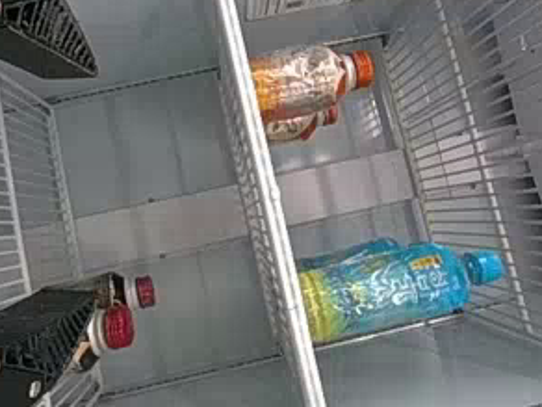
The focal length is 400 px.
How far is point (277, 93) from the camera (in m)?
0.378
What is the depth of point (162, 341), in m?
0.633
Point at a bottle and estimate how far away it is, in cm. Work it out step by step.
Pixel: (366, 296)
Opposite edges: (395, 251), (411, 320)
Size in pixels = √((411 − 395)² + (320 − 251)²) = 71 px
Actual size ≈ 6.3 cm
Depth = focal length × actual size / size in pixels = 400 × 6.3 / 71 = 35.5 cm
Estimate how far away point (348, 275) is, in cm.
37.5
